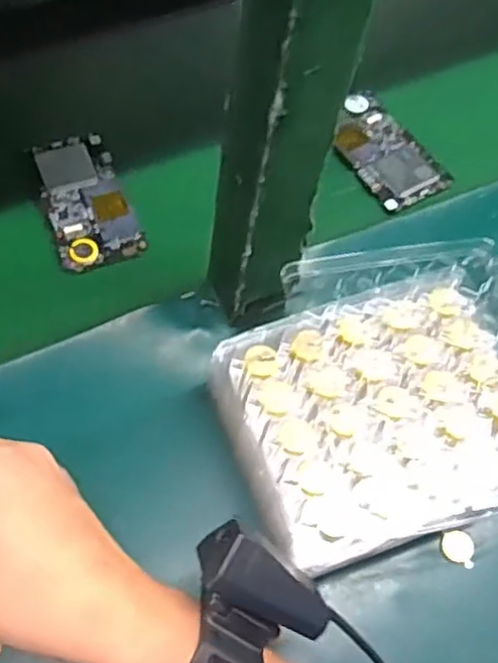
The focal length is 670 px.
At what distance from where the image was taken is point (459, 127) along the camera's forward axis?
883mm

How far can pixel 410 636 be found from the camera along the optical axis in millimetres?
399

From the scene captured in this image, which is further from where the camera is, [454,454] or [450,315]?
[450,315]

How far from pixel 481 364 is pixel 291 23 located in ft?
0.732

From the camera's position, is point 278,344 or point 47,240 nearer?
point 278,344

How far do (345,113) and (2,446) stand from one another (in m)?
0.449

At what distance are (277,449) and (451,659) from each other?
0.562 ft

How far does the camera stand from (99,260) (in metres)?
0.520

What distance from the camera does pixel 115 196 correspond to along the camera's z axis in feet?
1.795

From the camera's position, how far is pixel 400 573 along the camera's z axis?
41.8 cm

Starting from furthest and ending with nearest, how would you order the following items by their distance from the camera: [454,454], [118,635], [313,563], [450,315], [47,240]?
[47,240]
[450,315]
[454,454]
[313,563]
[118,635]

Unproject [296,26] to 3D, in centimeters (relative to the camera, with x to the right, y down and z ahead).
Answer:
(1.8, -11.9, 29.5)

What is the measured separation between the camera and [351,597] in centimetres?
40.4

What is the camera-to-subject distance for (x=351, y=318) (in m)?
0.417

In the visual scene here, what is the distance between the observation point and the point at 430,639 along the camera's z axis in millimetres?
400

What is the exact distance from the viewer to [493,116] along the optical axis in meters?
0.877

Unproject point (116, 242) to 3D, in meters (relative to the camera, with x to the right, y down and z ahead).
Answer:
(-0.102, -0.065, 0.527)

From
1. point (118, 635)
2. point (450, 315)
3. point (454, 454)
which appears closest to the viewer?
point (118, 635)

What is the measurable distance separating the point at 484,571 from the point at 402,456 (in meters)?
0.114

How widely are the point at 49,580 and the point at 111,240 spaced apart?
0.308 meters

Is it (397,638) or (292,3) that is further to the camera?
(397,638)

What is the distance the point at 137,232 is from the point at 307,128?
0.717 ft

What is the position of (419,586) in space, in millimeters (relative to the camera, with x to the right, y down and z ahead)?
(109, 163, 416)
